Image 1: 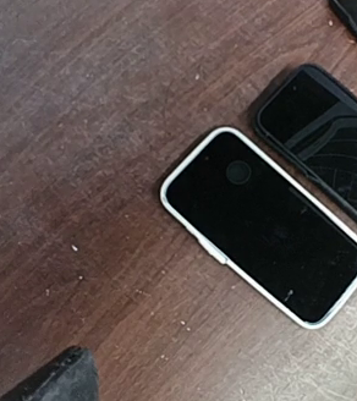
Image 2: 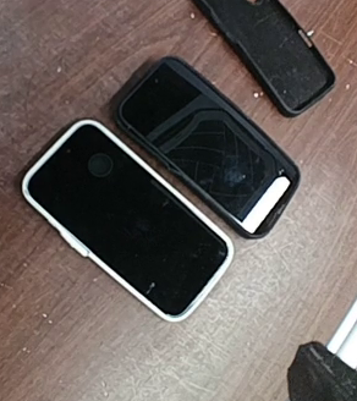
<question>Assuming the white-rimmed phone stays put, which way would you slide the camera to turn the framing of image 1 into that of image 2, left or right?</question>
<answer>right</answer>
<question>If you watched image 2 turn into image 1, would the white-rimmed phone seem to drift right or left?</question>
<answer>right</answer>
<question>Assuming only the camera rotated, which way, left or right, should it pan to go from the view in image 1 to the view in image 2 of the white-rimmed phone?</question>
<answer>right</answer>
